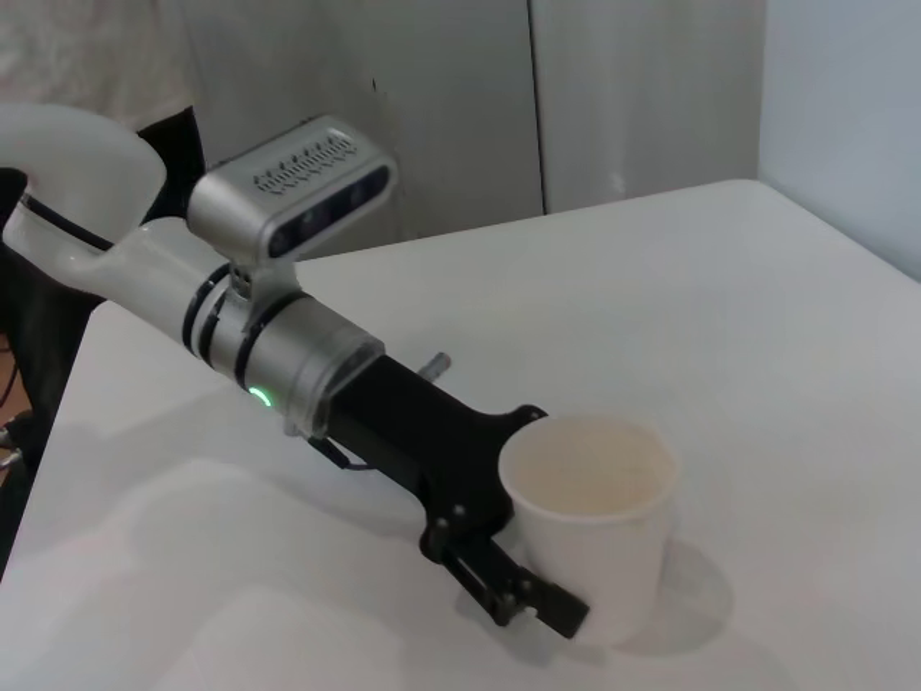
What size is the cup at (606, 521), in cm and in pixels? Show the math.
True size ≈ 9.7 cm
Opposite edges: (570, 418), (642, 623)
Size in pixels = sqrt((642 - 570)^2 + (623 - 418)^2) = 217 px
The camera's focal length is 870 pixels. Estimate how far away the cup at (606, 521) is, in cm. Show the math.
Distance = focal length * true size / size in pixels = 870 * 9.7 / 217 = 38.9 cm
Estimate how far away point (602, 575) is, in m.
0.36
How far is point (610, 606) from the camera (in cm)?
37.3
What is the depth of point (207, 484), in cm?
51.5
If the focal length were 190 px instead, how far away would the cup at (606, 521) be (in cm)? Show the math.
Distance = focal length * true size / size in pixels = 190 * 9.7 / 217 = 8.5 cm
